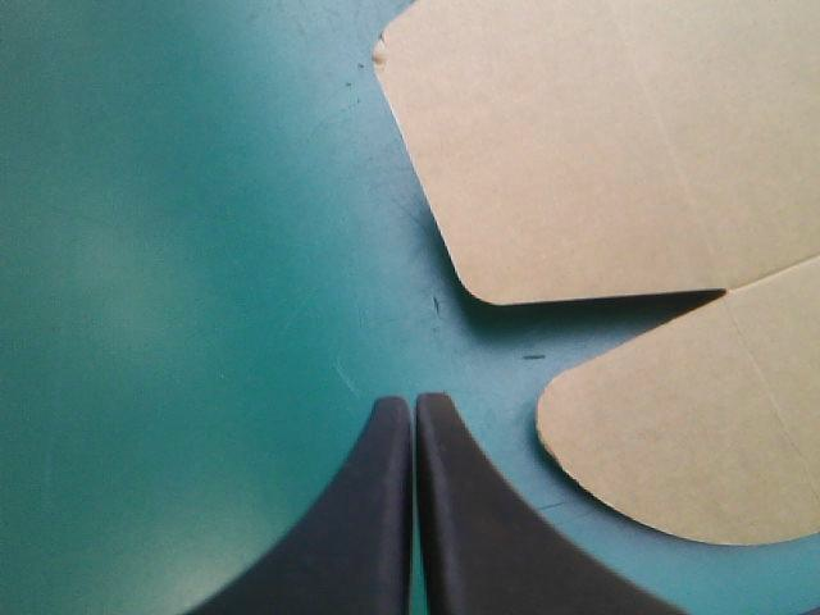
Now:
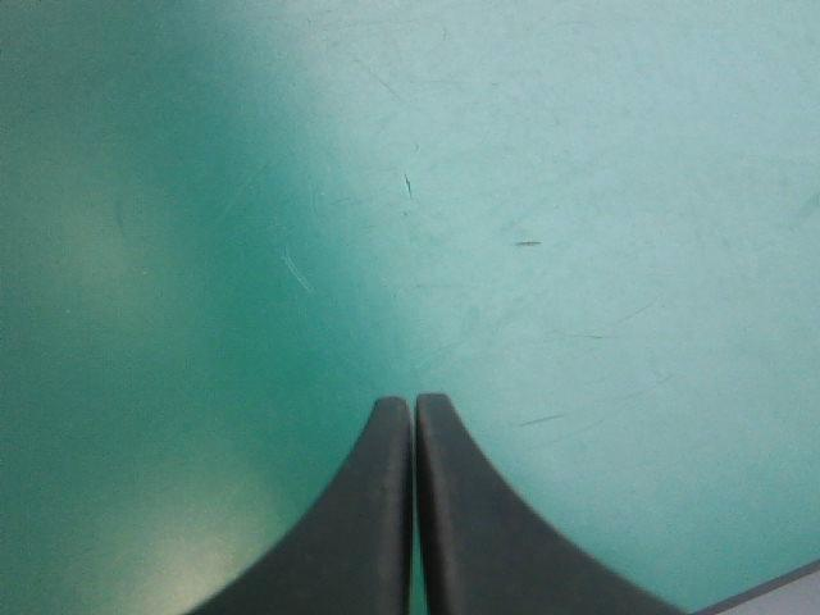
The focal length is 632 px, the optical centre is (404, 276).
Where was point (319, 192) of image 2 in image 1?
[364, 309]
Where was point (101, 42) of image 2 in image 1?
[186, 179]
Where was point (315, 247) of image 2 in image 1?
[360, 356]
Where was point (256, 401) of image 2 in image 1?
[312, 486]
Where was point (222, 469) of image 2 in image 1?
hidden
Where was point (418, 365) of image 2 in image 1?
hidden
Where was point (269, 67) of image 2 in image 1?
[323, 203]
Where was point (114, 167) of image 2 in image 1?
[196, 284]
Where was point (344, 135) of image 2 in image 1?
[384, 261]
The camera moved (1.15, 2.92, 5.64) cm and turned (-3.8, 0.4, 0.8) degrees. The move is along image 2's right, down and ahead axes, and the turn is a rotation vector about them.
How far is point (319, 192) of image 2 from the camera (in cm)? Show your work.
Same point in image 1: (364, 309)
Lens distortion: small
Without the rotation = (364, 309) rotated by (3.8, -0.4, -0.8) degrees = (360, 268)
Disparity in y = 268 - 192 = 76 px
Pixels from centre = 268 - 276 = -8 px
Depth = (focal length · move down - pixels from centre · move ahead) / disparity = (632 · 2.92 - (-8) · 5.64) / 76 = (1845.44 - (-45.12)) / 76 = 1890.56 / 76 = 24.9 cm
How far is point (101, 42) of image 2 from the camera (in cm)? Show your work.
Same point in image 1: (186, 179)
Lens distortion: small
Without the rotation = (186, 179) rotated by (3.8, -0.4, -0.8) degrees = (177, 138)
Disparity in y = 138 - 42 = 96 px
Pixels from centre = 138 - 276 = -138 px
Depth = (focal length · move down - pixels from centre · move ahead) / disparity = (632 · 2.92 - (-138) · 5.64) / 96 = (1845.44 - (-778.32)) / 96 = 2623.76 / 96 = 27.3 cm
